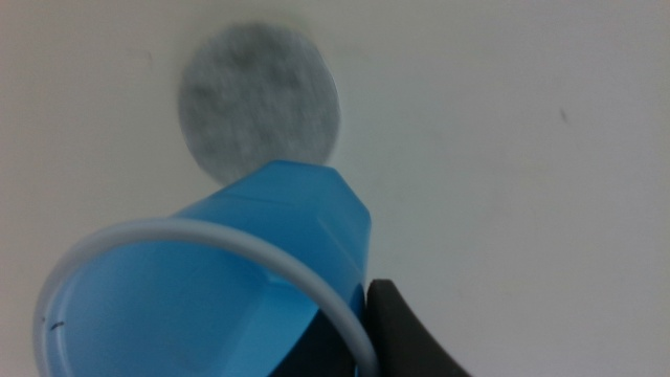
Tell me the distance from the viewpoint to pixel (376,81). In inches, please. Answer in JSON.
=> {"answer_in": 10.1}
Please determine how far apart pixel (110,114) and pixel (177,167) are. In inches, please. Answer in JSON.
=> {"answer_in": 1.9}
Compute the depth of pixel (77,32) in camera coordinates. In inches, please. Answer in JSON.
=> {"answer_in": 10.6}
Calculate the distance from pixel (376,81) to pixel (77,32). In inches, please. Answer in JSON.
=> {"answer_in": 6.8}
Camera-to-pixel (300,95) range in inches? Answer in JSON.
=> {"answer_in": 10.1}
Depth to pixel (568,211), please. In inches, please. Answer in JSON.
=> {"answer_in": 9.9}
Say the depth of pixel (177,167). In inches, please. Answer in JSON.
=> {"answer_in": 10.7}
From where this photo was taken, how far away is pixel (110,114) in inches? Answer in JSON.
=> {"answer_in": 10.7}
